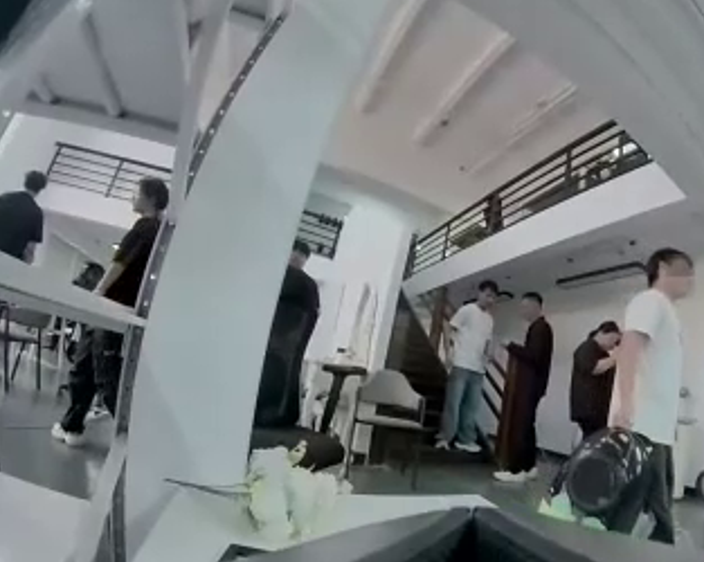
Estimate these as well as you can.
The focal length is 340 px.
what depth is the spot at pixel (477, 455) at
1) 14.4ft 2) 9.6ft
2
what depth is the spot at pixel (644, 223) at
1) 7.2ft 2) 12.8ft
1
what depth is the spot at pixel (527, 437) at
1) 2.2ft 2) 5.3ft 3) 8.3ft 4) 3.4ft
3
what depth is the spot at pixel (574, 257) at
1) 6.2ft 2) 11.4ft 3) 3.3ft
2
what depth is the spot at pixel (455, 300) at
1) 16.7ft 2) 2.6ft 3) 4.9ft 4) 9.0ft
1
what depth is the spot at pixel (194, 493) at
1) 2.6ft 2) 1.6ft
2
